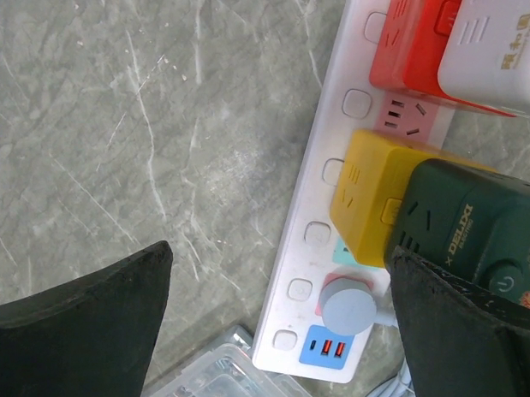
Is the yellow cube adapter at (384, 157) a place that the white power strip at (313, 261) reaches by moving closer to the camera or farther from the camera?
closer
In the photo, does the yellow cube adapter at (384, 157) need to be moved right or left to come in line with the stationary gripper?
left
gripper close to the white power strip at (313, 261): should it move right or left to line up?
right
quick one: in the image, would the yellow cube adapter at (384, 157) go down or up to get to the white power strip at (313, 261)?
down
